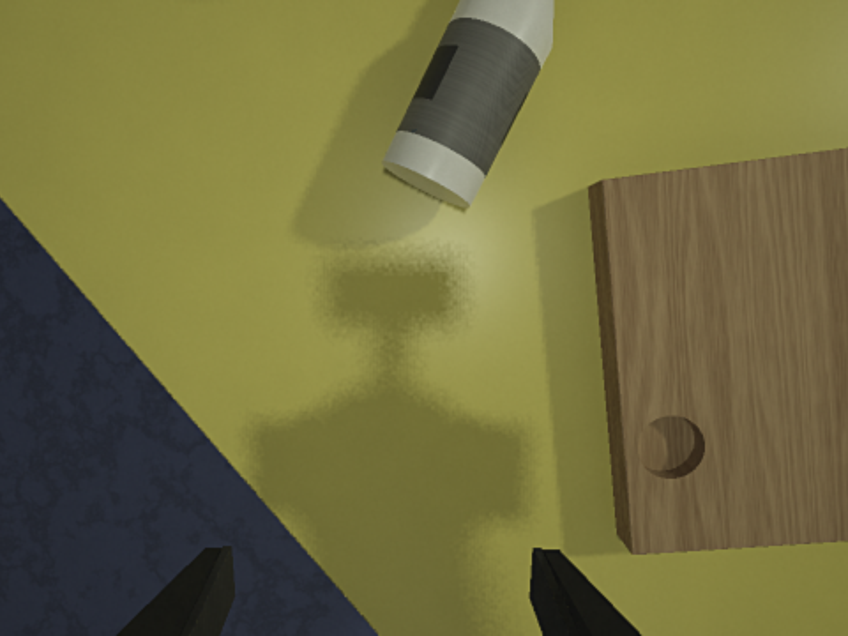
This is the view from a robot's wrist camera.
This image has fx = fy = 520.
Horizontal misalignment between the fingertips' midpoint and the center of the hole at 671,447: 5.2 inches
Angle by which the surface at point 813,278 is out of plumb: 90°
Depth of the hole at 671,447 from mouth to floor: 0.4 inches
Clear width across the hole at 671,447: 1.3 inches
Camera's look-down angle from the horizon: 85°
